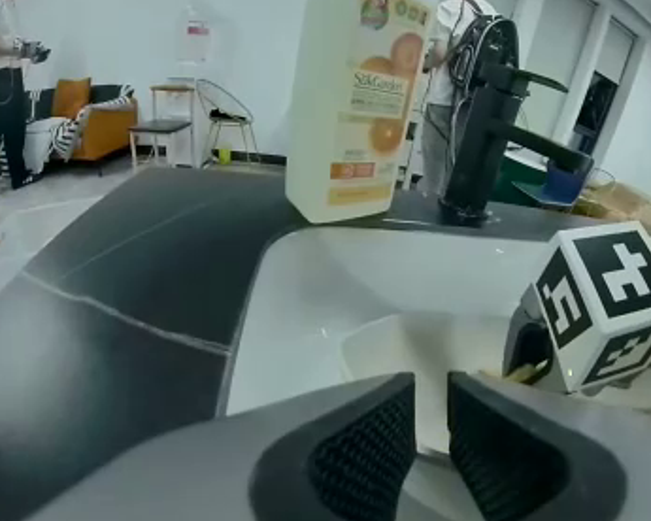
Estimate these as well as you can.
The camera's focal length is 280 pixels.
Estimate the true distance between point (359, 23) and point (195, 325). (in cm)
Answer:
21.9 cm
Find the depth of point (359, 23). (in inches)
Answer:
6.4 in
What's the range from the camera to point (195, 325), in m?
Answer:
0.165 m
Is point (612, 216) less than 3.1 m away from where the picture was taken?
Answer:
yep
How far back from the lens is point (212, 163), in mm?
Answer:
2689 mm
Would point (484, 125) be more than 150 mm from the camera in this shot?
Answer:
yep
